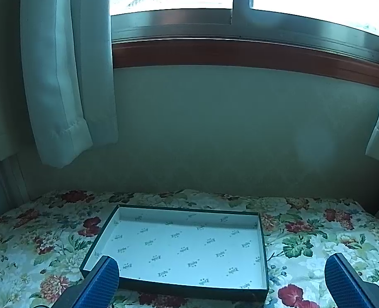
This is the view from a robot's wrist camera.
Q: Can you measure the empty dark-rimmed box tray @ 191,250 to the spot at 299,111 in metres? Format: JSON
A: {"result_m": 0.470}
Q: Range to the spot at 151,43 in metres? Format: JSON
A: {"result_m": 0.616}
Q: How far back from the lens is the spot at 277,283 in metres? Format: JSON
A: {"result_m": 0.386}
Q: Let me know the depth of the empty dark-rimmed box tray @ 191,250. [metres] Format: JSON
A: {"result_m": 0.477}
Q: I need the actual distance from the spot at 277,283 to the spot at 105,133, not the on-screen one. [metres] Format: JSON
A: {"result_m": 0.528}
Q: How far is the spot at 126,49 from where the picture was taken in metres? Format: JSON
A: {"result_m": 0.626}
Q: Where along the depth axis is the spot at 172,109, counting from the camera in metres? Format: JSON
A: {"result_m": 0.688}
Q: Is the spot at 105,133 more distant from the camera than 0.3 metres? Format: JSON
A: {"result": true}
